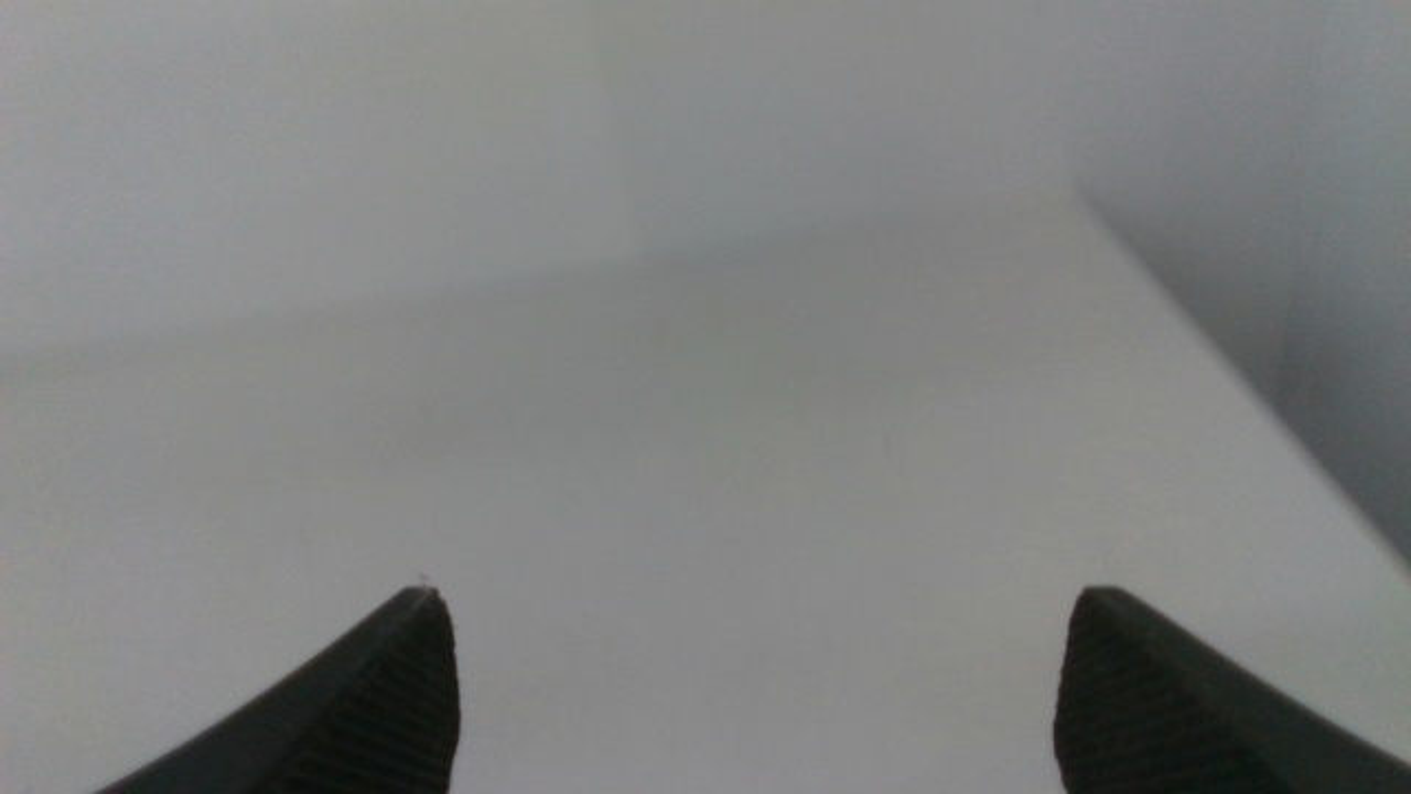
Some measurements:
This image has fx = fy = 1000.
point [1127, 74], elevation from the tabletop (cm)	8.7
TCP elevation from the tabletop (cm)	17.0
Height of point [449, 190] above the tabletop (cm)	7.7
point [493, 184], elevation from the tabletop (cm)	7.7
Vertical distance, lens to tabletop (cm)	25.7
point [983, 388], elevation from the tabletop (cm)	0.0
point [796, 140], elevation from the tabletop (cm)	7.7
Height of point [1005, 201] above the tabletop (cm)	1.9
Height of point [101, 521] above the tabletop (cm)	0.0
